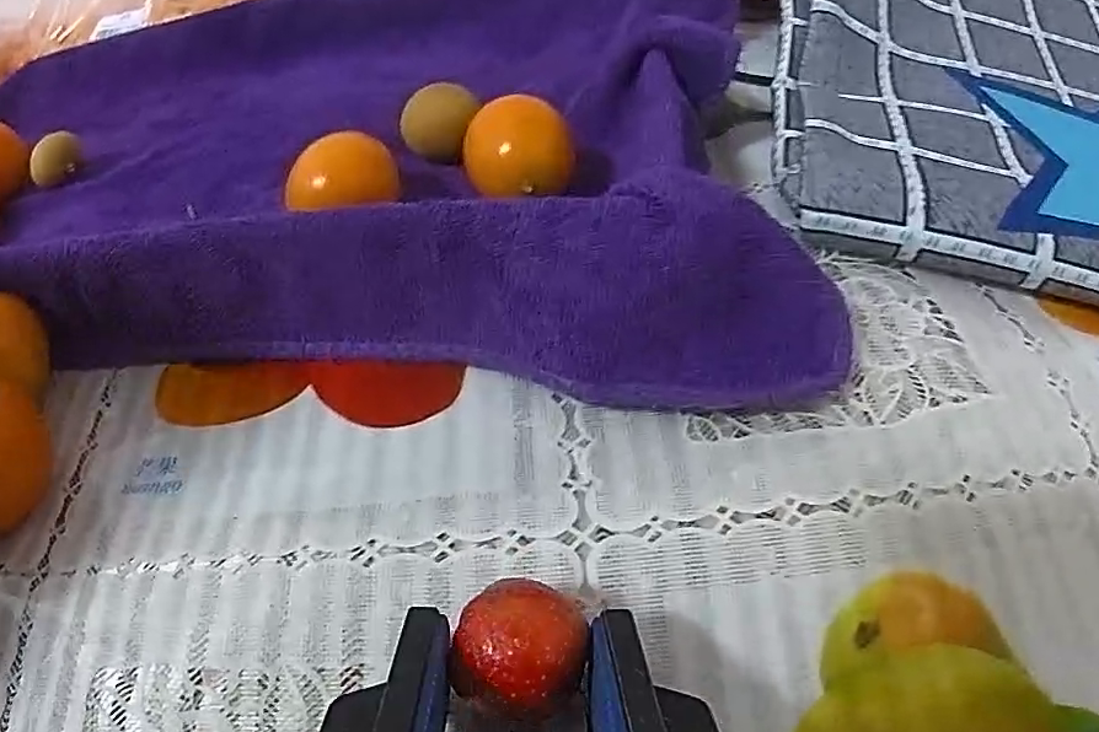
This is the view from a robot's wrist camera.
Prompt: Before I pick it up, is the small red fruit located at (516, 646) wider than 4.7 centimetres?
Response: no

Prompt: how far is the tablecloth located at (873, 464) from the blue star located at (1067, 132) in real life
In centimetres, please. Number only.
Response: 17.7

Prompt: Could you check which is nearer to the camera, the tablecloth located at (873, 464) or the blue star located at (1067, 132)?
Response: tablecloth

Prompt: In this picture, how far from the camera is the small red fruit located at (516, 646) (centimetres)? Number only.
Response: 10.8

